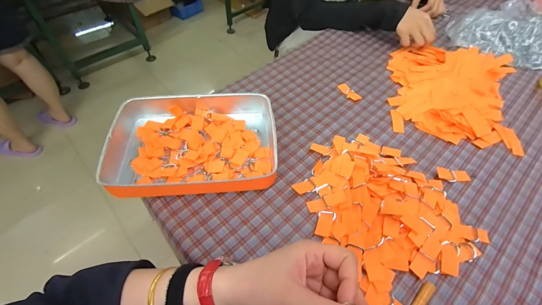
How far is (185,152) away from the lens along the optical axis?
44.7 centimetres

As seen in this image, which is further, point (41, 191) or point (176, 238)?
point (41, 191)

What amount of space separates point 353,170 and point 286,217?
132 mm

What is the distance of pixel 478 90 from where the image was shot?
51.6cm

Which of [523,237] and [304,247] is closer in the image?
[304,247]

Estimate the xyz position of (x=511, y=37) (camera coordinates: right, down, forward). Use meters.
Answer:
(0.595, -0.284, 0.648)

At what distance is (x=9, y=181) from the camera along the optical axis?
1277 millimetres

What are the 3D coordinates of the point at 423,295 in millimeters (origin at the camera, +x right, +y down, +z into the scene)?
(192, 180, 331)

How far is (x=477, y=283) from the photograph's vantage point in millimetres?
347

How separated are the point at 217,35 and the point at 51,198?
1.44 meters

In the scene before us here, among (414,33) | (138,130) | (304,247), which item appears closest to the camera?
(304,247)

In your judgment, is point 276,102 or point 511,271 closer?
point 511,271

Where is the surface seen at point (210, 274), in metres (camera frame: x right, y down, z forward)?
(-0.056, 0.113, 0.242)

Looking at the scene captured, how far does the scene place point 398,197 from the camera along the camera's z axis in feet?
1.29

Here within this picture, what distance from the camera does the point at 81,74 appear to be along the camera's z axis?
1.63m

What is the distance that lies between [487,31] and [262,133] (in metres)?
0.63

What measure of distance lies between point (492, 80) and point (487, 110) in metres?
0.10

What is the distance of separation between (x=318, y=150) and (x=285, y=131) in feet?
0.25

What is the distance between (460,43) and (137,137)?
0.74 m

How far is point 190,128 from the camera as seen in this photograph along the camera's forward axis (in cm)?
47.9

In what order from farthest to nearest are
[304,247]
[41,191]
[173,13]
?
1. [173,13]
2. [41,191]
3. [304,247]

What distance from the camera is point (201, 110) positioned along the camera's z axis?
49.5cm

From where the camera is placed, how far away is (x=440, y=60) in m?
0.60
